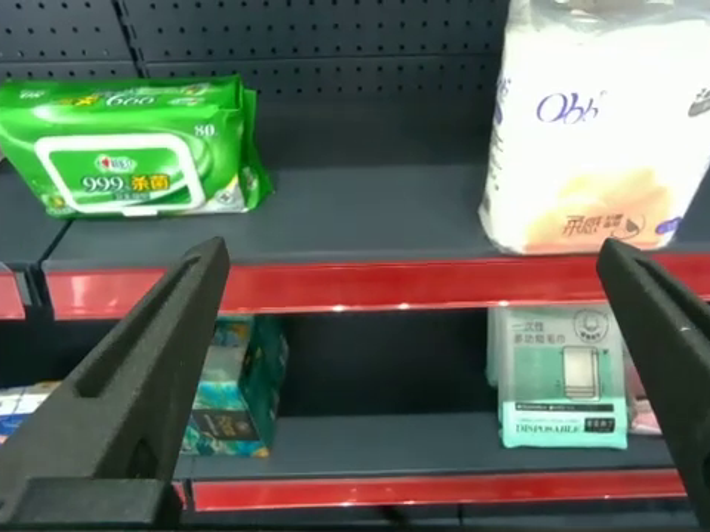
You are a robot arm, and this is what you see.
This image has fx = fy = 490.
The depth at point [216, 358] is 57.5 centimeters.
The depth of point [135, 48] is 58.1 centimeters.
From where the picture was taken, point [650, 430] is about 67.6 centimeters away.
